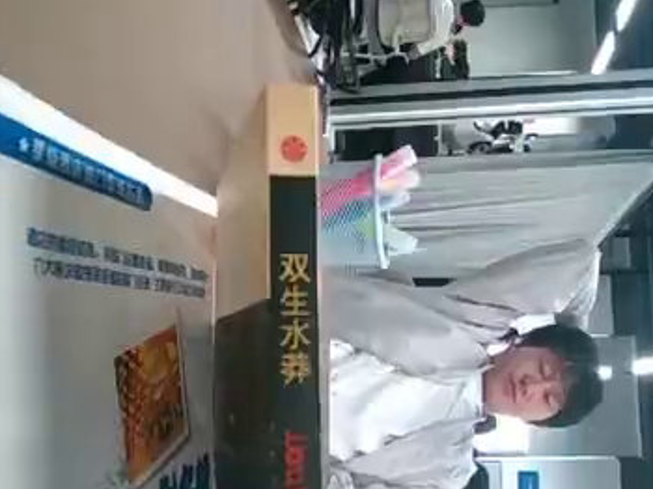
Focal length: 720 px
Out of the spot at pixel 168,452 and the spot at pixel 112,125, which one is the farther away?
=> spot at pixel 112,125
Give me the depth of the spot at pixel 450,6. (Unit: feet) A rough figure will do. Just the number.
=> 16
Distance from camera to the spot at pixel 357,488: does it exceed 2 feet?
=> Yes
